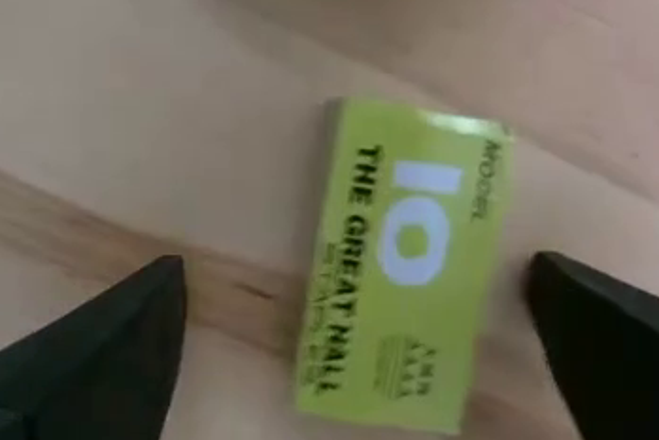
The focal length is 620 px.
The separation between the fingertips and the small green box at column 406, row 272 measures 14 mm.
